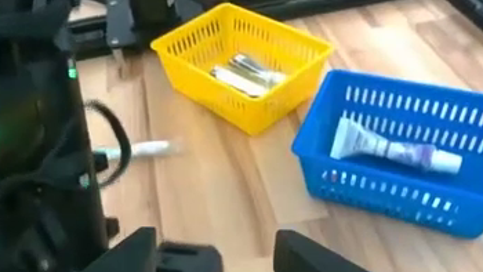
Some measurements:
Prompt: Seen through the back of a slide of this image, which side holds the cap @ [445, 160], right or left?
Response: Left

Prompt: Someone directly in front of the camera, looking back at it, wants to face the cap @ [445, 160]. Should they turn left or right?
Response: Left

